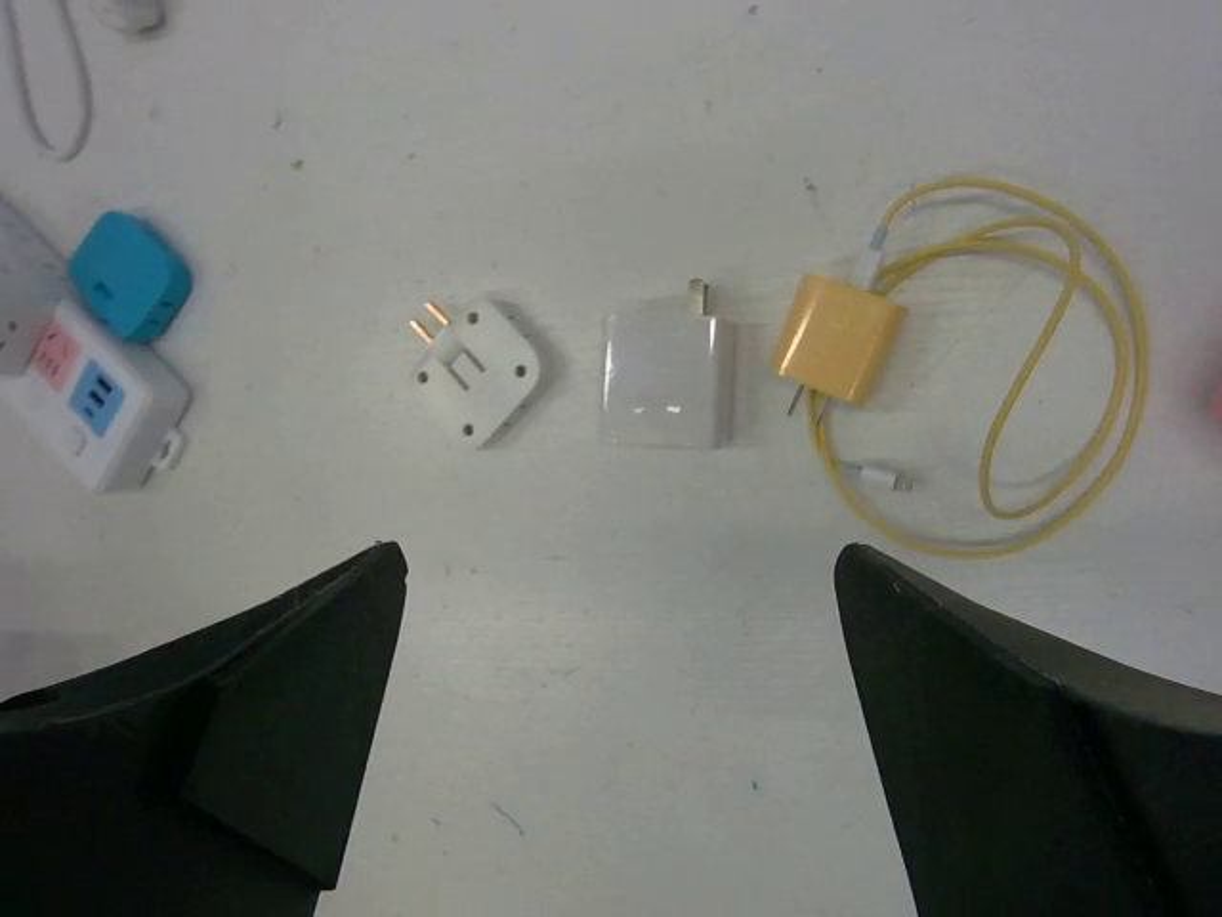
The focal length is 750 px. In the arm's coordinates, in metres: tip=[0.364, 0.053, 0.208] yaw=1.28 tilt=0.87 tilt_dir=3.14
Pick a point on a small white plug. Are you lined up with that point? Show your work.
Small white plug: at (478, 373)
Where the gripper would land if it went straight down: (765, 488)
Gap right in the image ~ -0.135 m
Gap up in the image ~ 0.053 m
Image right, in the arm's axes = (cos(yaw), sin(yaw)) = (cos(1.28), sin(1.28)) = (0.287, 0.958)
Image up, in the arm's axes = (-sin(yaw), cos(yaw)) = (-0.958, 0.287)
Move = gap right * image right + gap up * image up = -0.135 * (0.287, 0.958) + 0.053 * (-0.958, 0.287) = (-0.090, -0.114) m
Goal = tip + move = (0.364, 0.053) + (-0.090, -0.114) = (0.274, -0.061) m
Length of the move = sqrt((-0.090)**2 + (-0.114)**2) = 0.145 m
Lined up (within 0.02 m)? 0.145 >= 0.02, so no
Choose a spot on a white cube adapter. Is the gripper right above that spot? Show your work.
White cube adapter: at (669, 362)
Where the gripper would land if it went straight down: (765, 488)
Gap right in the image ~ -0.037 m
Gap up in the image ~ 0.055 m
Image right, in the arm's axes = (cos(yaw), sin(yaw)) = (cos(1.28), sin(1.28)) = (0.287, 0.958)
Image up, in the arm's axes = (-sin(yaw), cos(yaw)) = (-0.958, 0.287)
Move = gap right * image right + gap up * image up = -0.037 * (0.287, 0.958) + 0.055 * (-0.958, 0.287) = (-0.063, -0.020) m
Goal = tip + move = (0.364, 0.053) + (-0.063, -0.020) = (0.301, 0.033) m
Length of the move = sqrt((-0.063)**2 + (-0.020)**2) = 0.066 m
Lined up (within 0.02 m)? 0.066 >= 0.02, so no
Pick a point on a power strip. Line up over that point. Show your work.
Power strip: at (100, 400)
Where the gripper would land if it went straight down: (765, 488)
Gap right in the image ~ -0.370 m
Gap up in the image ~ 0.042 m
Image right, in the arm's axes = (cos(yaw), sin(yaw)) = (cos(1.28), sin(1.28)) = (0.287, 0.958)
Image up, in the arm's axes = (-sin(yaw), cos(yaw)) = (-0.958, 0.287)
Move = gap right * image right + gap up * image up = -0.370 * (0.287, 0.958) + 0.042 * (-0.958, 0.287) = (-0.146, -0.342) m
Goal = tip + move = (0.364, 0.053) + (-0.146, -0.342) = (0.218, -0.289) m
Length of the move = sqrt((-0.146)**2 + (-0.342)**2) = 0.372 m
Lined up before moving (within 0.02 m)? 0.372 >= 0.02, so no
